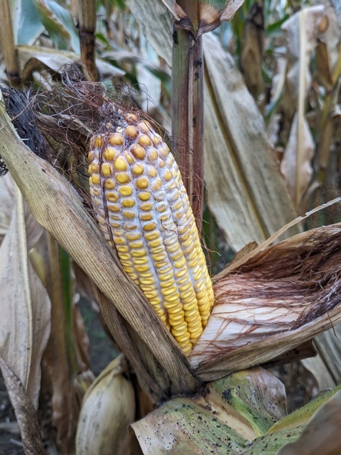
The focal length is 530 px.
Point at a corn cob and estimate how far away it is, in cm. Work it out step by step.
Pixel: (152, 224)
Opposite edges: (115, 118), (195, 342)
Apparent size = √((195 − 115)² + (342 − 118)²) = 238 px
True size ≈ 16.7 cm
Depth = focal length × true size ÷ apparent size = 530 × 16.7 ÷ 238 = 37.2 cm
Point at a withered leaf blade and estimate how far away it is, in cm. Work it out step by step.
Pixel: (239, 157)
Opposite edges: (210, 34), (259, 242)
Apparent size = √((259 − 210)² + (242 − 34)²) = 214 px
True size ≈ 21.0 cm
Depth = focal length × true size ÷ apparent size = 530 × 21.0 ÷ 214 = 52.0 cm
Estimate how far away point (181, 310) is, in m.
0.40
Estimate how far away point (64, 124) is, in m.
0.39
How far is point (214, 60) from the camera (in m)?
0.52
